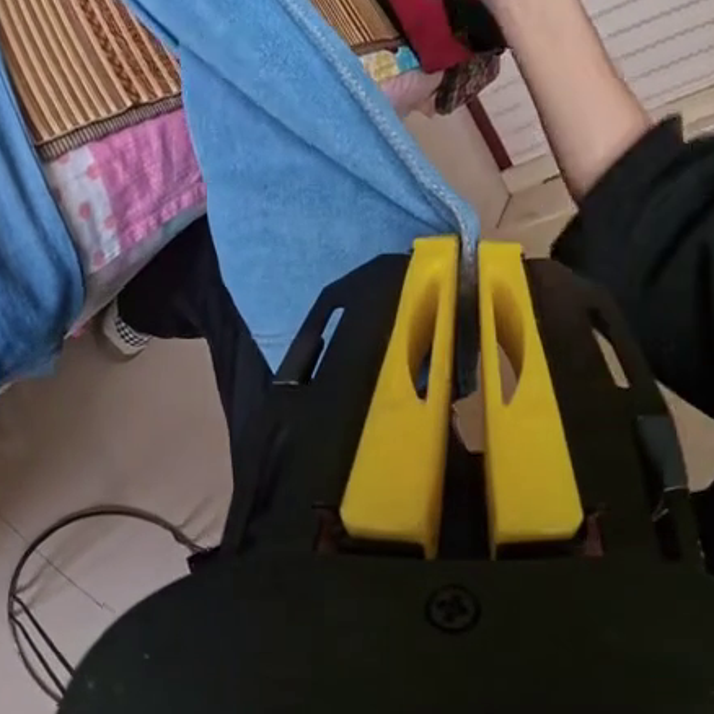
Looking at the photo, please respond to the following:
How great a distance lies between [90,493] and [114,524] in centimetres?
7.7

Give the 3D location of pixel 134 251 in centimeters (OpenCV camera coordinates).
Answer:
(-19.4, -7.9, 37.6)

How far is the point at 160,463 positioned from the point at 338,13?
2.982 ft

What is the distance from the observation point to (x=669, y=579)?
0.05 meters

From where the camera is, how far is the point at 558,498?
0.217ft

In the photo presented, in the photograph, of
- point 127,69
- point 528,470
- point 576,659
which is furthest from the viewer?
point 127,69

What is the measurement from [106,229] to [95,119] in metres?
0.08

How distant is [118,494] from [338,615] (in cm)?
101.1

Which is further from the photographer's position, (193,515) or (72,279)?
(193,515)

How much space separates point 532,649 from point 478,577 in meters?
0.01

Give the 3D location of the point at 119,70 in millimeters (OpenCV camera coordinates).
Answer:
(-199, -204, 299)

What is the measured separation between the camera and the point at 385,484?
7.3 cm

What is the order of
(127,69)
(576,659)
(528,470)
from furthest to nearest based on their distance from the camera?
1. (127,69)
2. (528,470)
3. (576,659)

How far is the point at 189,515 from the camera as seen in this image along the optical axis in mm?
996

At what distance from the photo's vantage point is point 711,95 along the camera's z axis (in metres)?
1.76

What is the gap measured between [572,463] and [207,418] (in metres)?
1.08

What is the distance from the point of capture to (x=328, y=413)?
8.4cm

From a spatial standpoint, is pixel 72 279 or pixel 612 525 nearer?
pixel 612 525

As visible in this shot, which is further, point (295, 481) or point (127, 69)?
point (127, 69)

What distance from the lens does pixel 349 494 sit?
73 millimetres

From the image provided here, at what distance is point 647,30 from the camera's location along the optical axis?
5.684 ft

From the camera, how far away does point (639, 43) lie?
1809mm

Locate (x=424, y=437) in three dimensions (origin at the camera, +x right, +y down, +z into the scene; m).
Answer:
(0.011, 0.014, 0.078)
